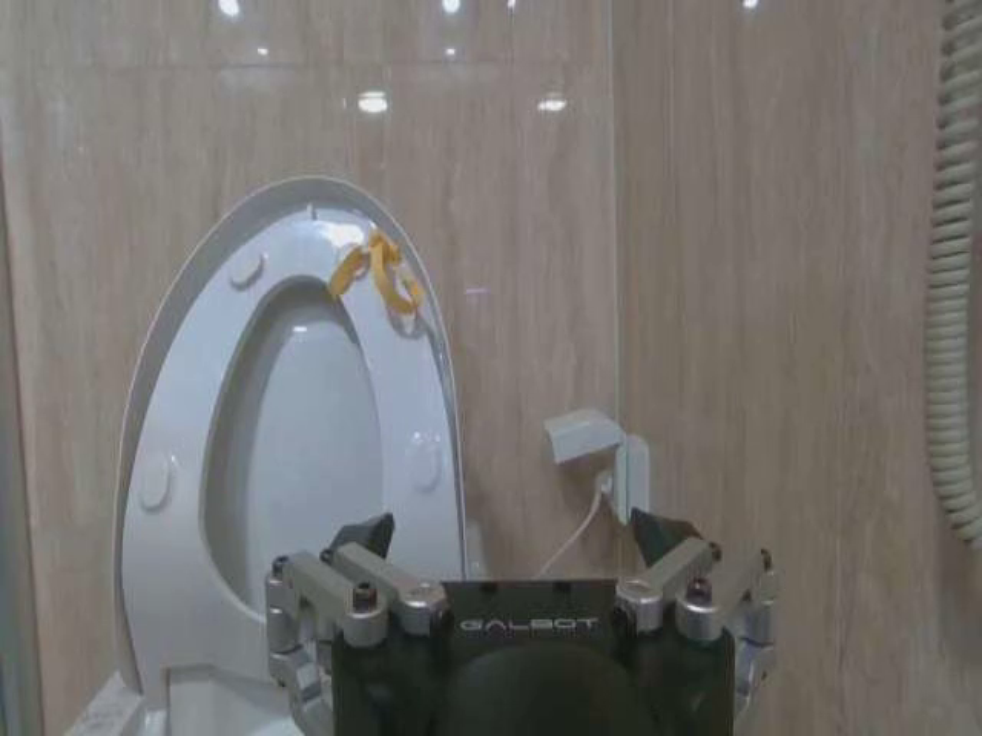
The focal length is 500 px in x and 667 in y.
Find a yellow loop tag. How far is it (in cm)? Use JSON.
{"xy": [379, 256], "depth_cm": 57.5}
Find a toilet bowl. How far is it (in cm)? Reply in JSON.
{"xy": [292, 410], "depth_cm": 62.5}
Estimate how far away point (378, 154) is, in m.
0.879
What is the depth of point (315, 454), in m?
0.620
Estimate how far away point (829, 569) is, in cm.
39.8
